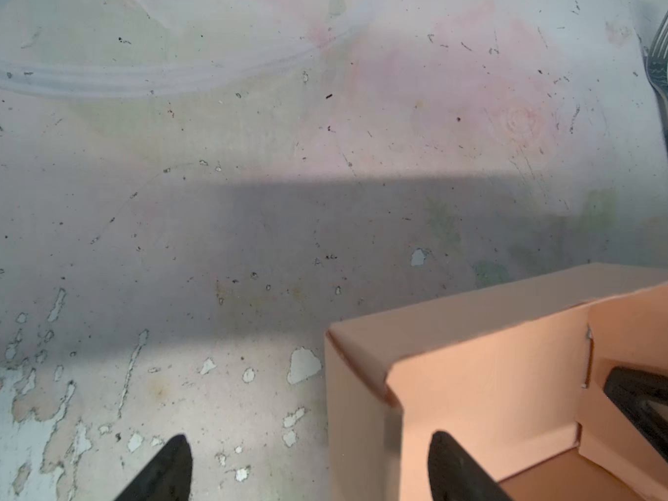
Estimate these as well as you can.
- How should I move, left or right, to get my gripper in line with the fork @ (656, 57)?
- From what I can see, right.
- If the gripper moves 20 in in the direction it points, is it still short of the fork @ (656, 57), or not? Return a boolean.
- false
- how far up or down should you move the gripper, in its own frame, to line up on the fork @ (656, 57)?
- Go 4.1 in up.
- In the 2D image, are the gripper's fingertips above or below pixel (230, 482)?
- The gripper's fingertips appear above pixel (230, 482) in the 2D image.
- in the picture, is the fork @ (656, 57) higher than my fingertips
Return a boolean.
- True.
